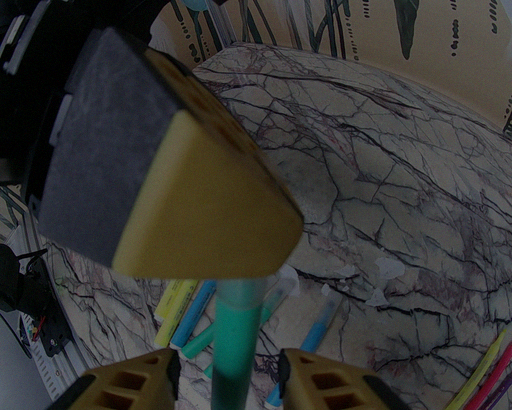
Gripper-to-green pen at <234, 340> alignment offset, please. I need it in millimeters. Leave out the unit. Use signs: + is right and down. -1, -11
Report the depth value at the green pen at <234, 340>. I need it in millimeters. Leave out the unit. 78
